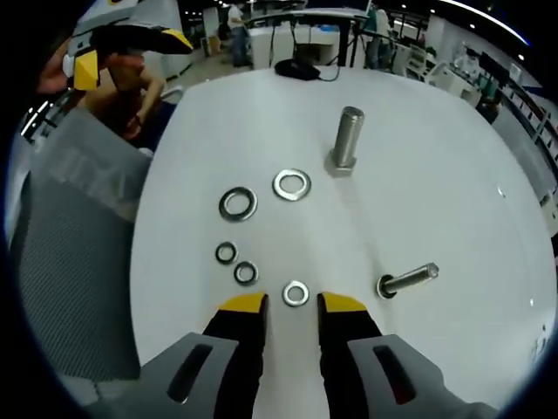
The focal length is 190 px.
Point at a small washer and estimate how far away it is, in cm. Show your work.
Position in the image: (295, 284)
Opposite edges: (282, 294), (309, 294)
Size in pixels = 309 − 282 = 27 px
Actual size ≈ 1.9 cm
Distance from the camera = focal length × actual size / size in pixels = 190 × 1.9 / 27 = 13.4 cm
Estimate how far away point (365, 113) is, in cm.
24.5
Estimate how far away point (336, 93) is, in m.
0.279
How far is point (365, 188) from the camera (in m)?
0.170
